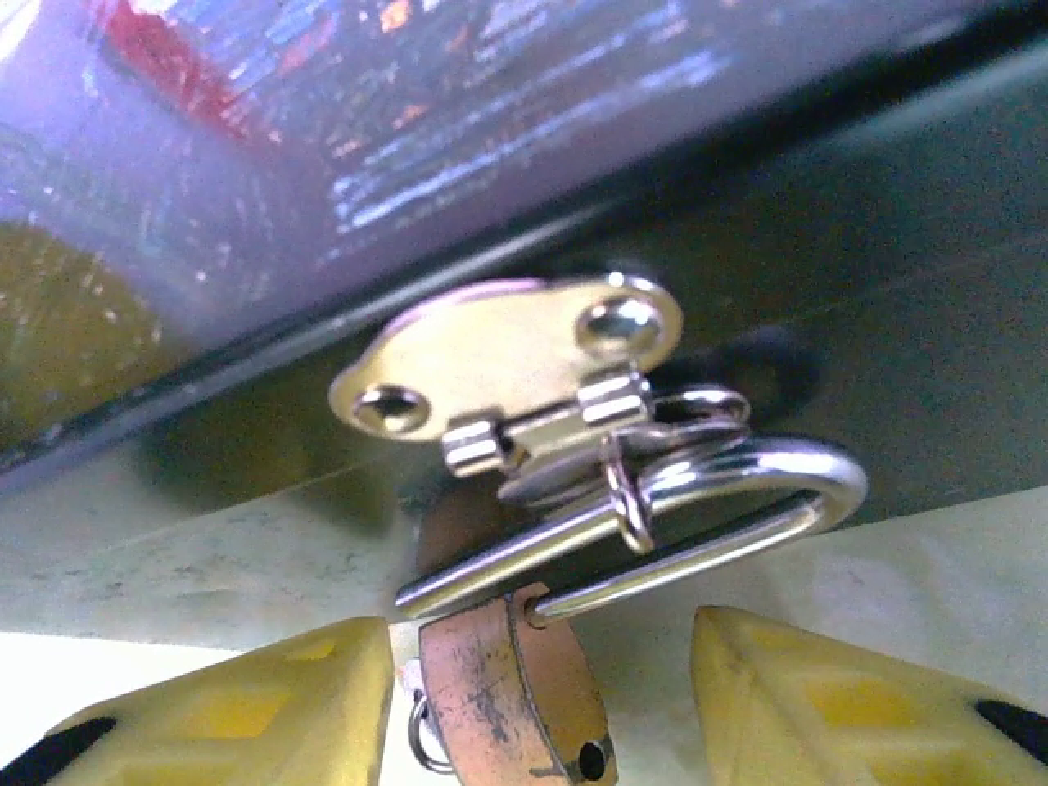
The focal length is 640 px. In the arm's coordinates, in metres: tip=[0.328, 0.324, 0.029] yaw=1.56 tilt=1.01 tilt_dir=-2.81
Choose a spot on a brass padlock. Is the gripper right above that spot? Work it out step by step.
Brass padlock: pixel (513, 696)
Spot straight below the gripper: (540, 643)
Offset right in the image ≈ -0.002 m
Offset up in the image ≈ -0.007 m
Image right, in the arm's axes = (cos(yaw), sin(yaw)) = (cos(1.56), sin(1.56)) = (0.011, 1.000)
Image up, in the arm's axes = (-sin(yaw), cos(yaw)) = (-1.000, 0.011)
Move = offset right * image right + offset up * image up = -0.002 * (0.011, 1.000) + (-0.007) * (-1.000, 0.011) = (0.007, -0.002) m
Target = tip + move = (0.328, 0.324) + (0.007, -0.002) = (0.335, 0.322) m
Length of the move = sqrt(0.007^2 + (-0.002)^2) = 0.007 m
Lined up (within 0.02 m)? 0.007 < 0.02, so yes
